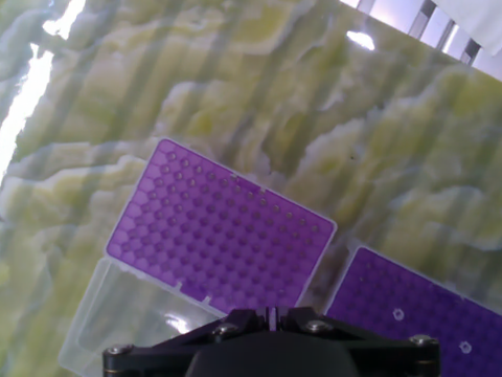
### Does the width of the purple rack near column 212, row 235 exceed 16 centimeters? Answer yes or no.
No

### How long do you think the purple rack near column 212, row 235 is?
~11.9 centimeters

### camera to the purple rack near column 212, row 235 distance pls
~28.7 centimeters

